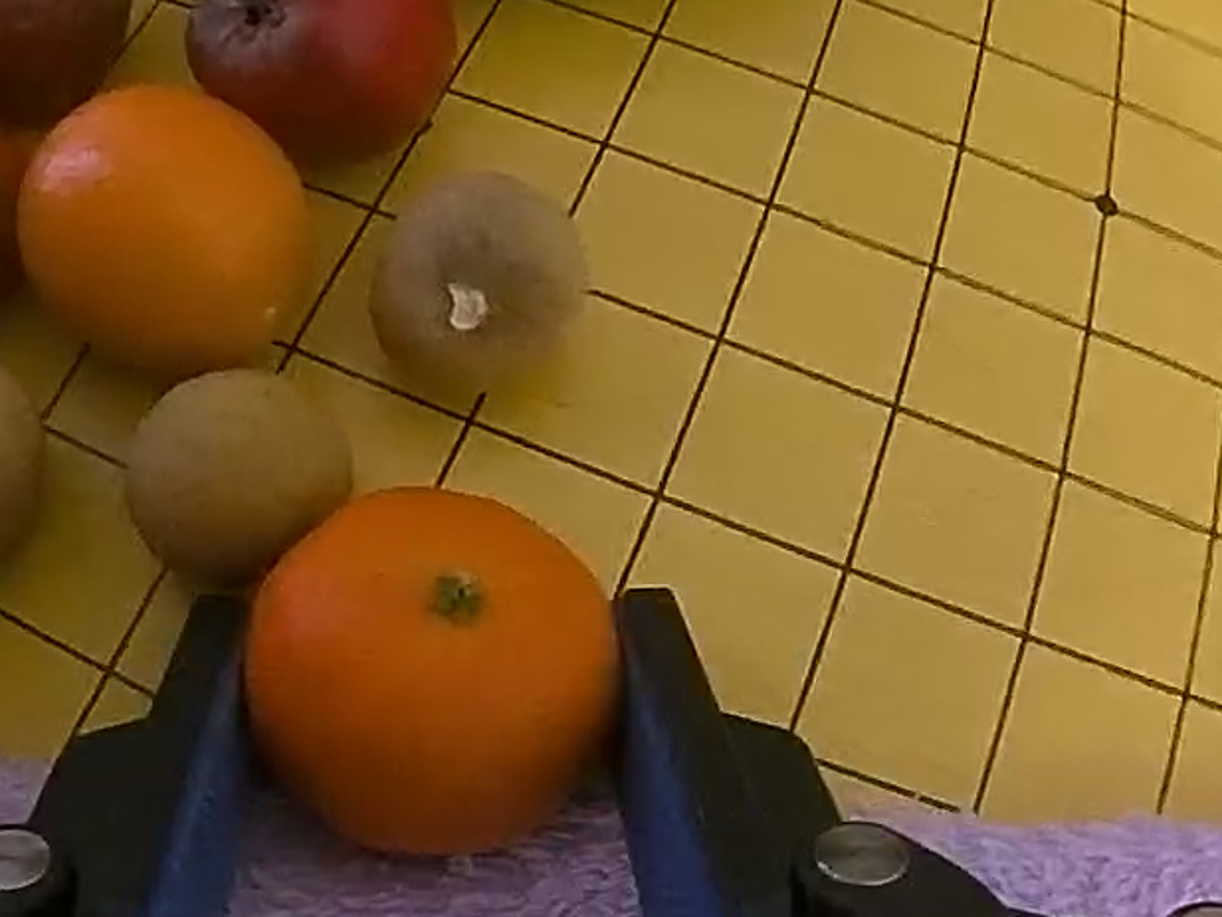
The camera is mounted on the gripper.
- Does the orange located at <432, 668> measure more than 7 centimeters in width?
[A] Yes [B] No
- B
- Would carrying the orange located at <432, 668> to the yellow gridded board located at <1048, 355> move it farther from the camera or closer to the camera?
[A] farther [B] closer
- A
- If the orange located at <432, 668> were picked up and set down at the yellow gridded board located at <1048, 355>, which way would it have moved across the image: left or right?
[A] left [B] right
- B
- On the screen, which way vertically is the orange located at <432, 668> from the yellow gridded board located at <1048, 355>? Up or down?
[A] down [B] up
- A
